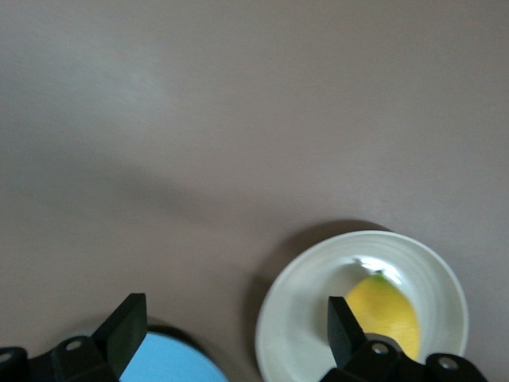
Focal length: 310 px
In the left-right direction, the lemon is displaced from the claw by 11.5 centimetres to the right.
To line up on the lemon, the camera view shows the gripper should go down.
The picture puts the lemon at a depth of 25.4 centimetres.
